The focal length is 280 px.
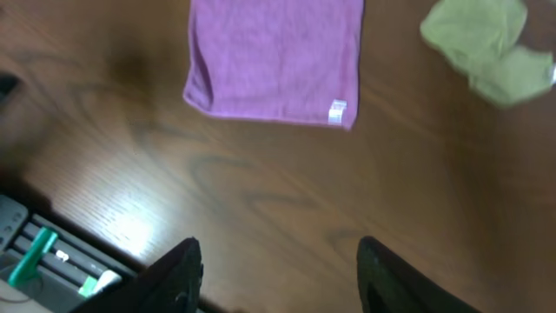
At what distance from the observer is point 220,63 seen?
0.437m

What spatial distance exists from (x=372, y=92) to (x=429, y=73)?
0.105 m

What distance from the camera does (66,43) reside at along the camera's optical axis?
0.426 meters

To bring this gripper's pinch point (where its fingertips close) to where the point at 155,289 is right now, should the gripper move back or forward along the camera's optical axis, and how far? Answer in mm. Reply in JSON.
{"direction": "back", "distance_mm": 33}

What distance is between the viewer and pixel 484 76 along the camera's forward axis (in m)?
0.428

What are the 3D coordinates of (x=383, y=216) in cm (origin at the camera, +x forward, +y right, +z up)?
(43.4, 16.7, -9.4)

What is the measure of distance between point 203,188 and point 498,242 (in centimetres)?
46.8

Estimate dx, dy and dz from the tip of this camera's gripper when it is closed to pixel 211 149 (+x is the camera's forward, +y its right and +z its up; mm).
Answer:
(331, -96, 43)

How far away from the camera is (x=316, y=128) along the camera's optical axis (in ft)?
1.443

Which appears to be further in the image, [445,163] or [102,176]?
[445,163]

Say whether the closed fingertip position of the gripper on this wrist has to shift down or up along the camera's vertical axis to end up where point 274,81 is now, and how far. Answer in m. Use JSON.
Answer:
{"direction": "up", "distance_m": 0.150}

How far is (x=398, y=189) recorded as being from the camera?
43.9cm

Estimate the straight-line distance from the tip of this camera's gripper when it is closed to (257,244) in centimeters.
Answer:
33.7

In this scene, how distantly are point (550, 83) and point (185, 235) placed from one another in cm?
63.8

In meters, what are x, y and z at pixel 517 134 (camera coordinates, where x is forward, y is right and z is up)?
(0.462, 0.401, 0.035)

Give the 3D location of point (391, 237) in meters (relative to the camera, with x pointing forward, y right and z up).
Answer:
(0.431, 0.178, -0.127)

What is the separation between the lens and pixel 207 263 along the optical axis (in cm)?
40.9

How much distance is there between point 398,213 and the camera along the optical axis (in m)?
0.436

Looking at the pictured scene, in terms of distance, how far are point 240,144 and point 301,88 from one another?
0.131 metres

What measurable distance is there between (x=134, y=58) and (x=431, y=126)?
0.481 meters

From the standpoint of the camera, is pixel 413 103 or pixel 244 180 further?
pixel 413 103

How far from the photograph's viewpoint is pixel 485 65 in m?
0.420

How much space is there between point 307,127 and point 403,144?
156 mm

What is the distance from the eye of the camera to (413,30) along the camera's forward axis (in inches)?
18.40
